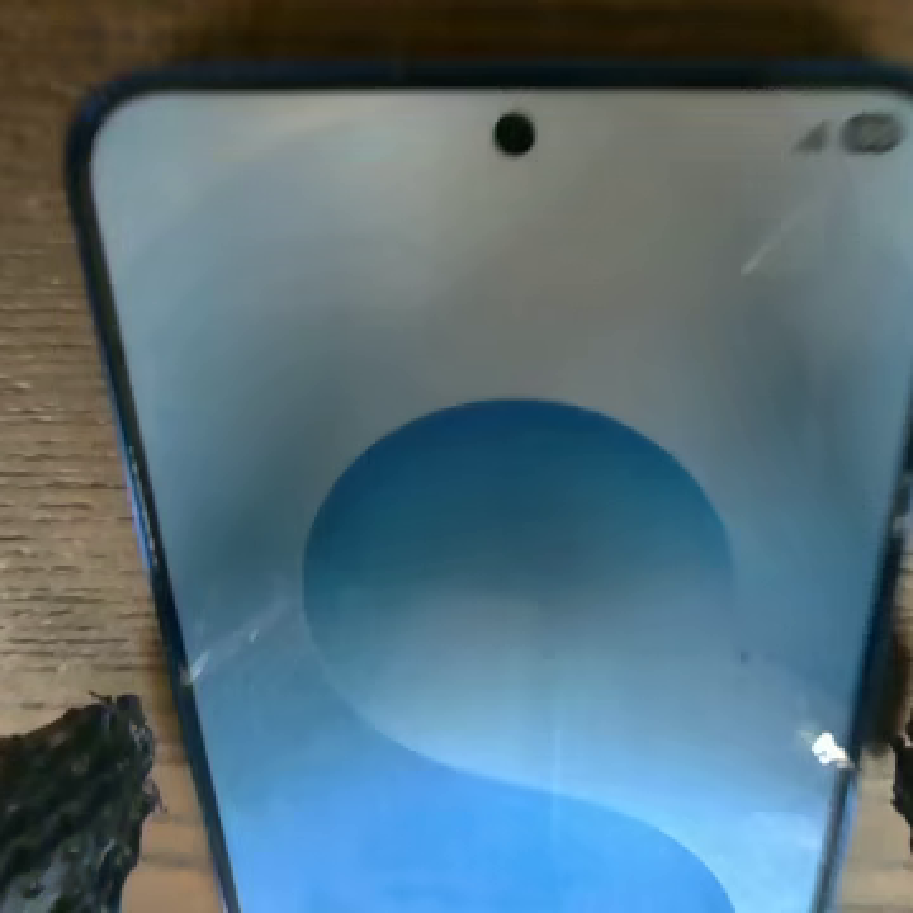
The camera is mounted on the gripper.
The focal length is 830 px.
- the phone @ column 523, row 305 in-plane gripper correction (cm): left by 0.1, then up by 5.1
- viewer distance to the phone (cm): 7.7
